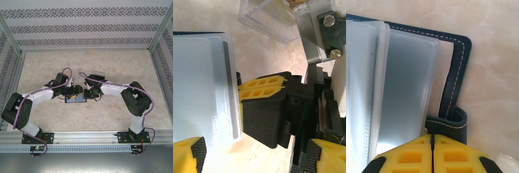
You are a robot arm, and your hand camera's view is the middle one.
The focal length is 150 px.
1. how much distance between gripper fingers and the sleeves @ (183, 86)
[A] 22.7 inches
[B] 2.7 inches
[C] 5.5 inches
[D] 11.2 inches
B
